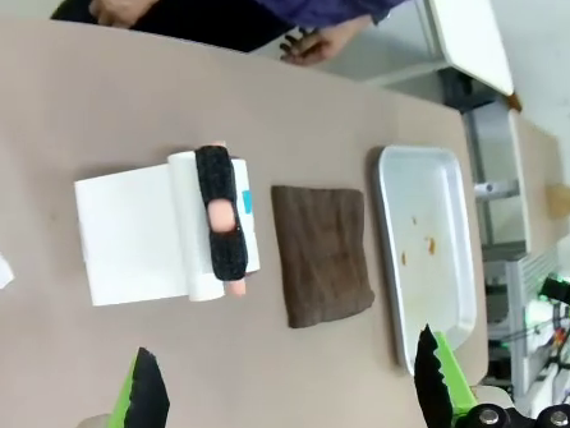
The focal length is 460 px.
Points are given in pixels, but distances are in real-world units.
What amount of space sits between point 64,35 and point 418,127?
65.2 centimetres

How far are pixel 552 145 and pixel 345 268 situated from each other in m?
2.624

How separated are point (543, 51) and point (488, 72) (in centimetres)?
226.3

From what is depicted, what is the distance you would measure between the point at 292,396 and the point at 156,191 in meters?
0.299

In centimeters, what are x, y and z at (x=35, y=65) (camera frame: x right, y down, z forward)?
(-20.5, -12.5, 33.1)

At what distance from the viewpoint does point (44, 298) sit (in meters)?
0.320

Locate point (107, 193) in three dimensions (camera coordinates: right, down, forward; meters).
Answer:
(-0.140, -0.017, 0.347)

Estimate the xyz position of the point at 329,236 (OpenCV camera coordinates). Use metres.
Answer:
(0.055, 0.028, 0.570)

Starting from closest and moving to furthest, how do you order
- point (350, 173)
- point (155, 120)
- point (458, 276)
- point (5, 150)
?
point (5, 150)
point (155, 120)
point (350, 173)
point (458, 276)

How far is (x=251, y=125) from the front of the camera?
508mm

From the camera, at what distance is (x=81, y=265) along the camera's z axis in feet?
1.138

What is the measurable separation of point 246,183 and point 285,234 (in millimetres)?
123

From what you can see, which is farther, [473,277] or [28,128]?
[473,277]

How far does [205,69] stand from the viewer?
468mm

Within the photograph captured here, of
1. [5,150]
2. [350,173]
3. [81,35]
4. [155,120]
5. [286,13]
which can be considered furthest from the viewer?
[350,173]

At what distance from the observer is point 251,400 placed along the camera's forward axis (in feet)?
1.508

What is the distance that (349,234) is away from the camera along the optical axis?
0.606m

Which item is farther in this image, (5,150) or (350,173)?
(350,173)

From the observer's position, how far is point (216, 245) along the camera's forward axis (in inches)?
10.57

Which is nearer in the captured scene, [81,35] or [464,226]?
[81,35]

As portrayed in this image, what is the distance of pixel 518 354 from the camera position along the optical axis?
206.8 cm

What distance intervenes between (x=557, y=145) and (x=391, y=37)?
1.425 m

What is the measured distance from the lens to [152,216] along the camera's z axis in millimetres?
341
